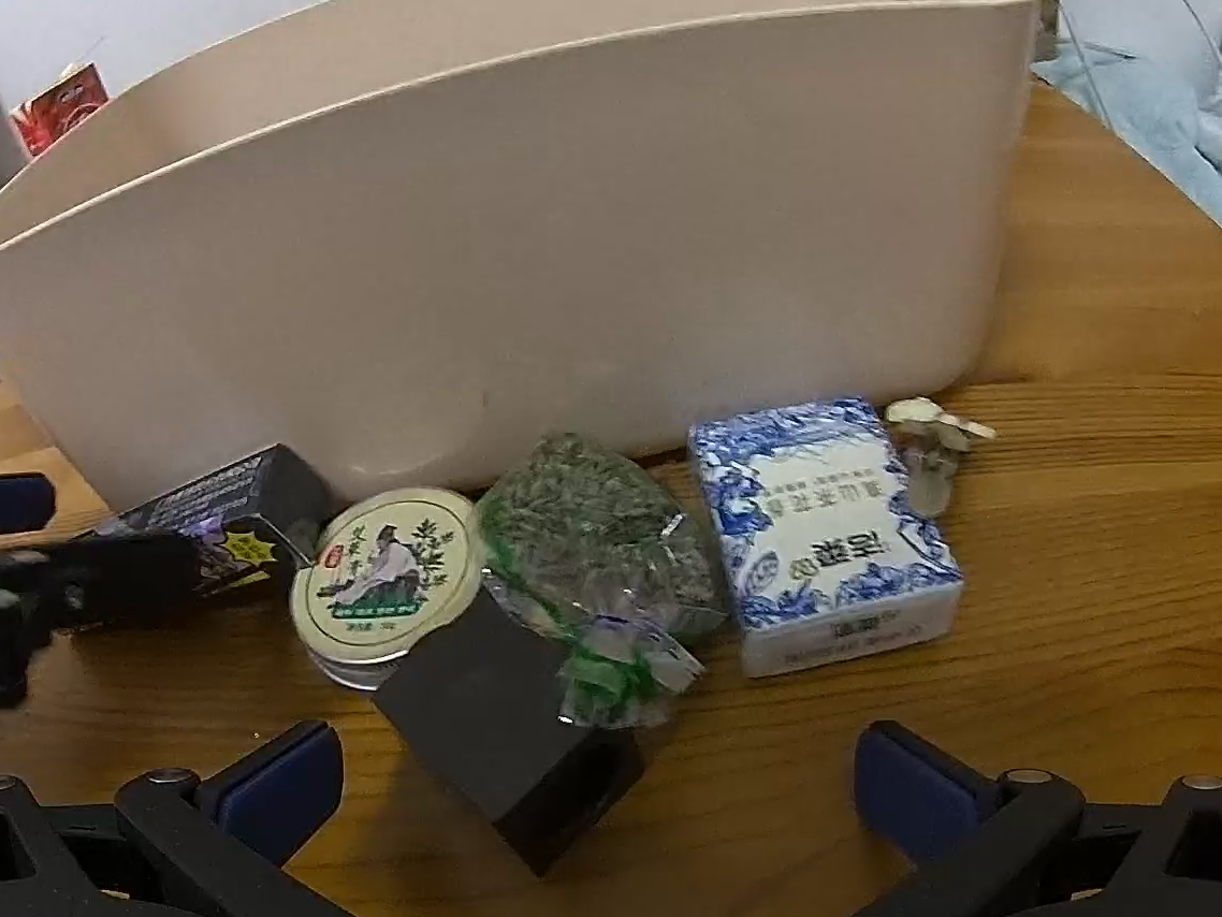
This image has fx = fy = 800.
Suppose the gripper picks items starting from the bottom of the frame and working up. Which of the black block at column 509, row 723 or the blue-and-white packet at column 820, row 529 does it pick first?
the black block
With only leftward moves allowed in the camera's view, which of the black block at column 509, row 723 or the blue-and-white packet at column 820, row 529 should be moved to close the gap between them?
the blue-and-white packet
Which direction, right or left from the camera's perspective, does the blue-and-white packet at column 820, row 529 travel if someone pushes it directly toward the black block at column 509, row 723?
left
Using the usual image convention with the origin at the top-left corner, which has a smaller row index: the blue-and-white packet at column 820, row 529 or the black block at column 509, row 723?
the blue-and-white packet
